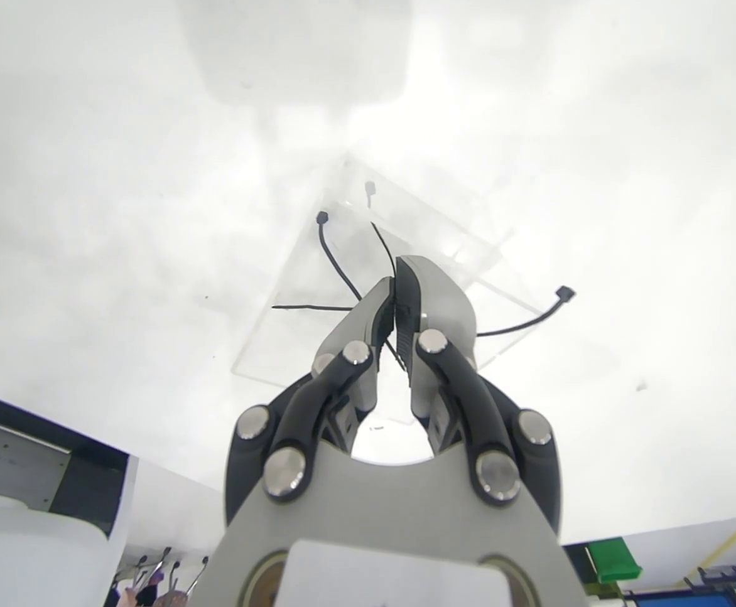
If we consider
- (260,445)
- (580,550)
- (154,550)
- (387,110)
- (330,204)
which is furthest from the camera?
(154,550)

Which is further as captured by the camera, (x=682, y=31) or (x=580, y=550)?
(x=580, y=550)

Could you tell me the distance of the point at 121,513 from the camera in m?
0.428

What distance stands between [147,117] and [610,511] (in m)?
0.588

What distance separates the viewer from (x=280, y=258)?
140 millimetres

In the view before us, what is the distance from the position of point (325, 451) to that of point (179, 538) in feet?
13.291

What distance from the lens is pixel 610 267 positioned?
5.30 inches

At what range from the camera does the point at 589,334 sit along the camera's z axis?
0.166 metres

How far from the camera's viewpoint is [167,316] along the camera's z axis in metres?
0.168

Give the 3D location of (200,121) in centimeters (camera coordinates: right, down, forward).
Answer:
(-6.1, -6.8, 10.3)

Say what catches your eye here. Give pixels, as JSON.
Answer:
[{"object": "clear plate", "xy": [282, 341]}, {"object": "zip tie", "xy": [386, 247]}]

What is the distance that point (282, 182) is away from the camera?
11.6cm

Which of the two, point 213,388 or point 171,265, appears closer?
point 171,265

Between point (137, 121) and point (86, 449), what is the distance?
0.683 meters

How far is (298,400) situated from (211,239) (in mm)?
96

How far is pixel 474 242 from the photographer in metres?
0.129

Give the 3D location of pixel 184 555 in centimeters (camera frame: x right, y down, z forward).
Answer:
(-186.7, 256.9, 339.2)

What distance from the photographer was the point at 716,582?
8.598ft
